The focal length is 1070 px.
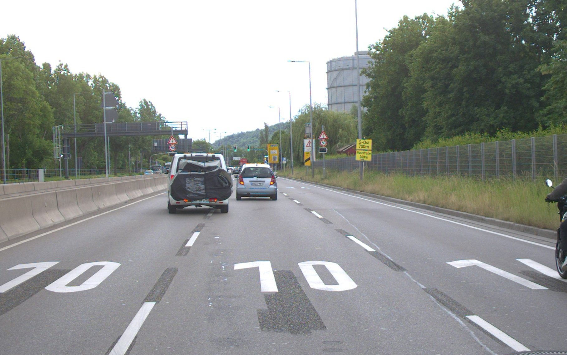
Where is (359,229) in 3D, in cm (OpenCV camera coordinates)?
(178, 121, 2505)

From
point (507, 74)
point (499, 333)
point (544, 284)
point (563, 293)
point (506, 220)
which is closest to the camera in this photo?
point (499, 333)

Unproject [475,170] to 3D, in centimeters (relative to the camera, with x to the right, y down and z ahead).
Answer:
(802, -31, 4467)

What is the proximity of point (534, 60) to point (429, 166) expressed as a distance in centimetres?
1304

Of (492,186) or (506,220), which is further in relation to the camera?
(492,186)

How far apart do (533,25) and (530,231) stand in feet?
145

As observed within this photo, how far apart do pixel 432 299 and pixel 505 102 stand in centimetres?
6068

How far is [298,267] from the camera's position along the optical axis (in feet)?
52.2

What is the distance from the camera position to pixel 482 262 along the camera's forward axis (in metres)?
16.5

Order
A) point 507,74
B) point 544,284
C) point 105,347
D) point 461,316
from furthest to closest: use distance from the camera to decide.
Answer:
point 507,74
point 544,284
point 461,316
point 105,347

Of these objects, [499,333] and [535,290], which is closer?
[499,333]

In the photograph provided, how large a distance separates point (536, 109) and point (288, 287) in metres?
54.2

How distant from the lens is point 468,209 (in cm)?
3099

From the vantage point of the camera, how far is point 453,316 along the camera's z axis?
10.8m

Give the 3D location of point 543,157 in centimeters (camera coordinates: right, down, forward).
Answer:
(826, -62, 3392)

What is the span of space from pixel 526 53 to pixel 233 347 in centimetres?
5904

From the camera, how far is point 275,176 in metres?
45.1

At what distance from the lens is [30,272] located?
15.1m

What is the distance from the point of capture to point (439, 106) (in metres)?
76.0

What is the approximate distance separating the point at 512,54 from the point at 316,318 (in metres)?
59.7

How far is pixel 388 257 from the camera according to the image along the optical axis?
17488 millimetres

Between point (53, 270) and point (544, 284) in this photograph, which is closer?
point (544, 284)

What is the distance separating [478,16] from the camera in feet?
220
